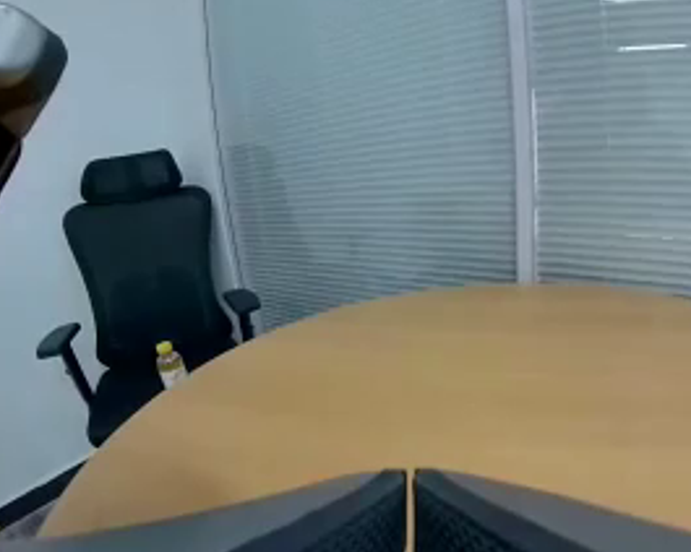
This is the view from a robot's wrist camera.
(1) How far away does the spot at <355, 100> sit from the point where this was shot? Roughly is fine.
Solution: around 38 inches
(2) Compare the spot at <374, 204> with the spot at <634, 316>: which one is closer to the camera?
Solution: the spot at <634, 316>
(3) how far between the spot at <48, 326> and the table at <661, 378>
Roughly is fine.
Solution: around 66 inches
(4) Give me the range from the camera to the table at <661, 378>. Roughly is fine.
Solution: around 15 inches
